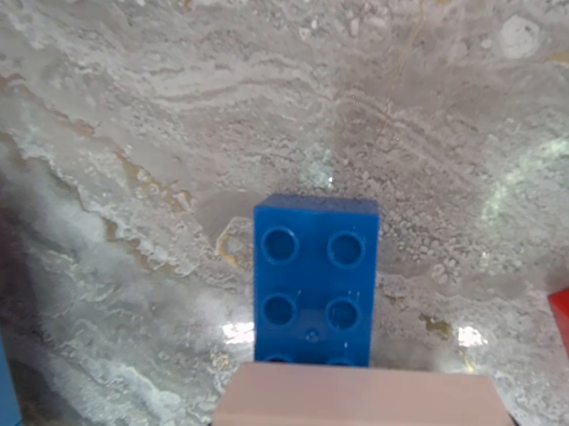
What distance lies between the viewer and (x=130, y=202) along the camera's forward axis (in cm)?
12.3

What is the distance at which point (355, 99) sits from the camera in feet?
0.339

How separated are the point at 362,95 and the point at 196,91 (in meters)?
0.047

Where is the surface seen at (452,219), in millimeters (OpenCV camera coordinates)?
(51, 2, 103)

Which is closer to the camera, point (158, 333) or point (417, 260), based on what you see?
point (417, 260)

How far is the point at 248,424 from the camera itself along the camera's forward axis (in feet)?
0.249

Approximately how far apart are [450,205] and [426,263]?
1.8 centimetres

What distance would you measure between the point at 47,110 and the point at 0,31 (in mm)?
22

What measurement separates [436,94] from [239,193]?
0.063m

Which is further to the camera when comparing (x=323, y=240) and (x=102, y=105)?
(x=102, y=105)

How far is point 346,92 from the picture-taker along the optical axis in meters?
0.103

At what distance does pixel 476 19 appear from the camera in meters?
0.092

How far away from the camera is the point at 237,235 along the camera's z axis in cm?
11.8

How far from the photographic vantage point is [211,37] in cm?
10.9

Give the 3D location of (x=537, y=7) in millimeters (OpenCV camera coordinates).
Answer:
(67, -51, 89)

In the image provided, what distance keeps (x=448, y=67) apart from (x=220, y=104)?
6.5cm

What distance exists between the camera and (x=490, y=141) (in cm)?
9.7

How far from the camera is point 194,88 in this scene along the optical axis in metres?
0.112

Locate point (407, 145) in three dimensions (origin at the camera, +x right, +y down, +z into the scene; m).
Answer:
(0.036, -0.018, 0.102)

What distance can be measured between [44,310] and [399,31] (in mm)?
137
